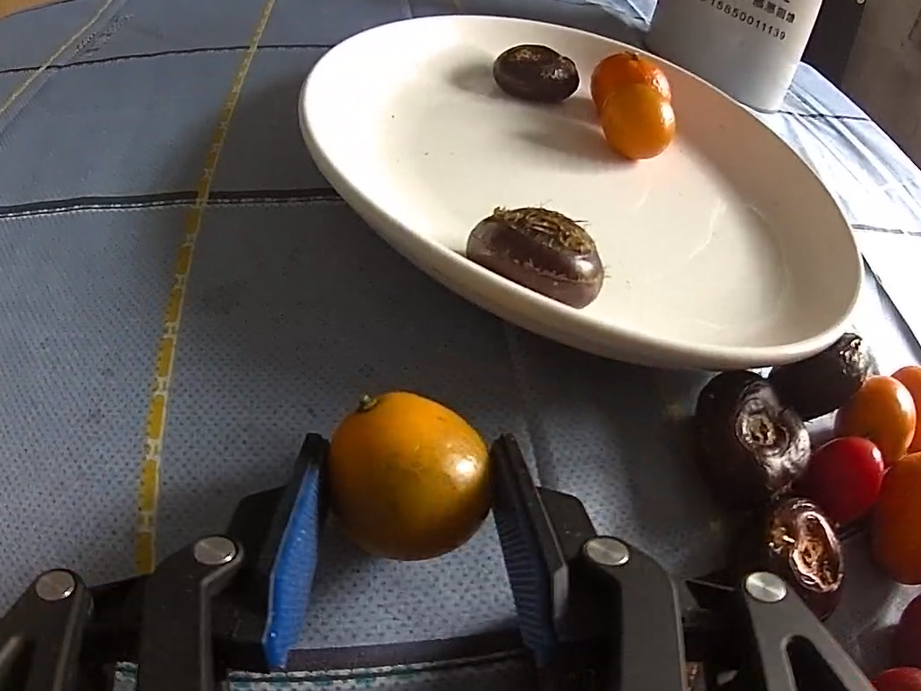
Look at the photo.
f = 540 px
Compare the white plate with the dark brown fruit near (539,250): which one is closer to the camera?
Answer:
The dark brown fruit.
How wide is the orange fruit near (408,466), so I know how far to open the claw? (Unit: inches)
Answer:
1.3 inches.
